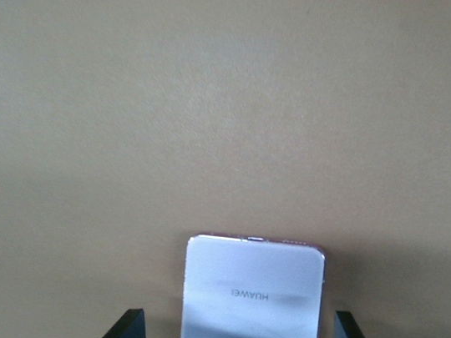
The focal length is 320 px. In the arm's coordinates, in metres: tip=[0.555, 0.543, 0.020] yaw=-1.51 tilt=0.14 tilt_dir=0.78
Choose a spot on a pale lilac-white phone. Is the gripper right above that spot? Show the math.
Pale lilac-white phone: at (250, 320)
Where the gripper would land: (244, 314)
Offset right in the image ≈ 0.004 m
Offset up in the image ≈ -0.003 m
Image right, in the arm's axes = (cos(yaw), sin(yaw)) = (cos(-1.51), sin(-1.51)) = (0.061, -0.998)
Image up, in the arm's axes = (-sin(yaw), cos(yaw)) = (0.998, 0.061)
Move = offset right × image right + offset up × image up = 0.004 × (0.061, -0.998) + (-0.003) × (0.998, 0.061) = (-0.003, -0.004) m
New position = tip + move = (0.555, 0.543) + (-0.003, -0.004) = (0.552, 0.539) m
Distance to move = √((-0.003)² + (-0.004)²) = 0.005 m
Lined up (within 0.02 m)? 0.005 < 0.02, so yes
